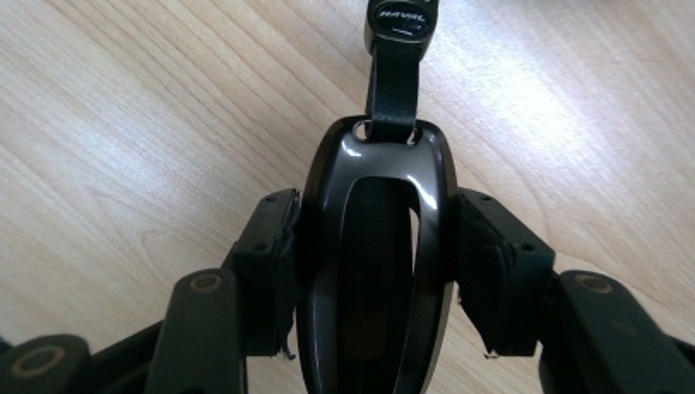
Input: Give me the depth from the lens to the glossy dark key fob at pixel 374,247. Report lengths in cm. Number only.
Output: 8.7
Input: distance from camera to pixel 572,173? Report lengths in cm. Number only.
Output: 16.1
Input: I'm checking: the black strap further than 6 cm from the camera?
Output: yes
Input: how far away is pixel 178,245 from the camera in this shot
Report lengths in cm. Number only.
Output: 17.5
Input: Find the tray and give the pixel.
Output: not in view
